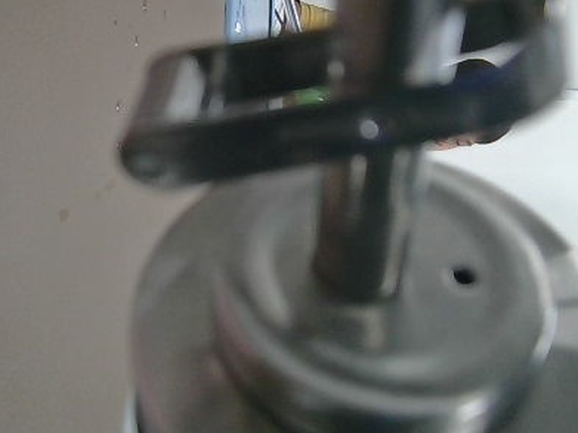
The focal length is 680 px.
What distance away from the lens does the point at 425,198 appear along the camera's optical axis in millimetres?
143

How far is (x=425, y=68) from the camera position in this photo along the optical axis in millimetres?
101

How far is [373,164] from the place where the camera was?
4.37 inches

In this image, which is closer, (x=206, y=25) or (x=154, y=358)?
(x=154, y=358)

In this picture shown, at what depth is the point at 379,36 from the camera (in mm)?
99

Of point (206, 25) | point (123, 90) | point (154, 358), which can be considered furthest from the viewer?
point (206, 25)

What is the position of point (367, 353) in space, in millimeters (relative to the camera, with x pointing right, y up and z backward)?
(13, -24, -121)

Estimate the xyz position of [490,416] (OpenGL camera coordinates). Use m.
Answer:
(0.033, -0.033, -0.118)

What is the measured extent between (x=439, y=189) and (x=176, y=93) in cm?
6.1

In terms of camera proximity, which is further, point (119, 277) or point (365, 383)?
point (119, 277)

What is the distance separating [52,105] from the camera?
345 mm

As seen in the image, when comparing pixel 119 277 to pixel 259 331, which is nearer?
pixel 259 331

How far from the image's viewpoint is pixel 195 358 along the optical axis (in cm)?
12.7

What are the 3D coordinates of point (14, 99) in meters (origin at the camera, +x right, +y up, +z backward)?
(-0.129, 0.055, -0.313)

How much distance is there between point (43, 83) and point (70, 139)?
41mm

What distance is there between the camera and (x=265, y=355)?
12.0 centimetres

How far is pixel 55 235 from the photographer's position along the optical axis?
364 millimetres

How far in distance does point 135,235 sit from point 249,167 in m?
0.376

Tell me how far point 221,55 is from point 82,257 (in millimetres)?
303

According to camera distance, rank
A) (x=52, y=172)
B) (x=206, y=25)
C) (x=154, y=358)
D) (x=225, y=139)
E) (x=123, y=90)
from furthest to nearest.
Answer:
1. (x=206, y=25)
2. (x=123, y=90)
3. (x=52, y=172)
4. (x=154, y=358)
5. (x=225, y=139)

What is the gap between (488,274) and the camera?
0.433 feet

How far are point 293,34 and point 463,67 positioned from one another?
0.030 metres

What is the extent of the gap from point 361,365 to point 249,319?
21 millimetres
